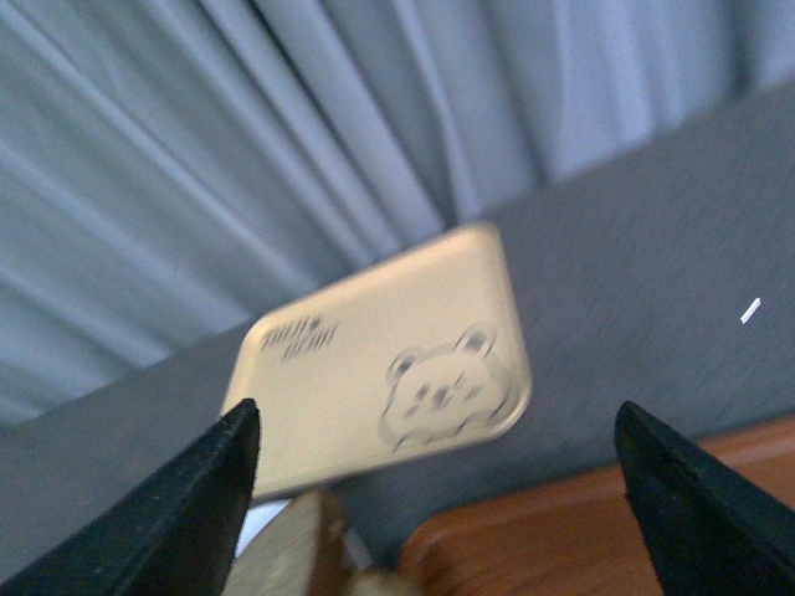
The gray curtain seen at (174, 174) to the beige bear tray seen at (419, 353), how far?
The direct distance between the gray curtain seen at (174, 174) and the beige bear tray seen at (419, 353) works out to 0.292 m.
